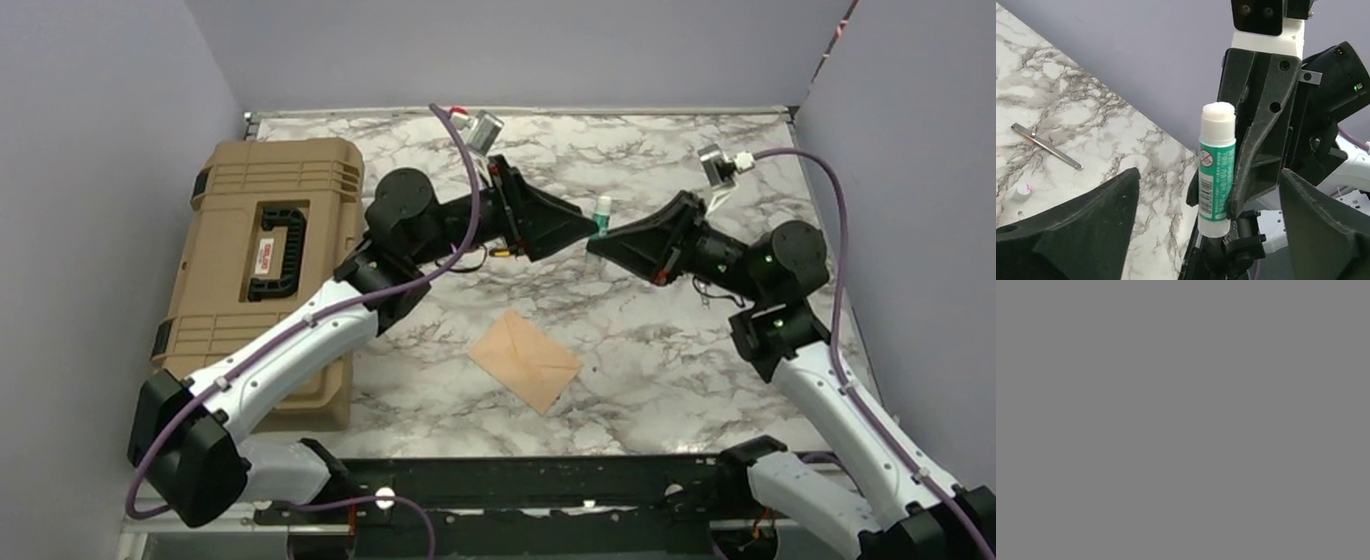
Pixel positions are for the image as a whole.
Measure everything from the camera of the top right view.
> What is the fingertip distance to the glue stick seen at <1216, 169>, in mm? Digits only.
7
